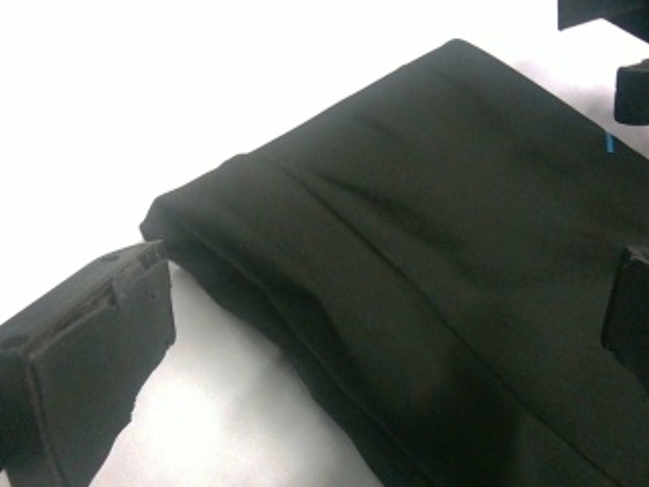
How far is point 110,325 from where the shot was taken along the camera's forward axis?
0.223ft

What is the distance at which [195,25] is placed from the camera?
22.7 centimetres

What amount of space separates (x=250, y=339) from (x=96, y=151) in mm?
94

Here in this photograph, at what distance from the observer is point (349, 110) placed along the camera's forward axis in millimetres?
183

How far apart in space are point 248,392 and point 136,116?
0.121 metres

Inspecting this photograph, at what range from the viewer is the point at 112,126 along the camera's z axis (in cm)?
17.8

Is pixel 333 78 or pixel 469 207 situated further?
pixel 333 78

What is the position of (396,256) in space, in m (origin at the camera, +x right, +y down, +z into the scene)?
(0.023, 0.004, 0.137)

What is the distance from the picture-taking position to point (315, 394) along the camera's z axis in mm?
132

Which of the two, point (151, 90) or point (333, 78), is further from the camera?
point (333, 78)

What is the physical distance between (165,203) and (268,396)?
6.4 centimetres

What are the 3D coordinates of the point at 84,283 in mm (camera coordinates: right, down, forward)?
(-38, 6, 71)

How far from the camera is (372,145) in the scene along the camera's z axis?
0.173m

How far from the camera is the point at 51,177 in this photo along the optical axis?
15.9cm

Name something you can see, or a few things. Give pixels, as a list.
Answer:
- garment [445,264]

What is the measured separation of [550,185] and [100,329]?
0.585ft

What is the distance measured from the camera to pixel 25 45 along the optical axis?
0.193m

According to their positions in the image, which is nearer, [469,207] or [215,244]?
[215,244]
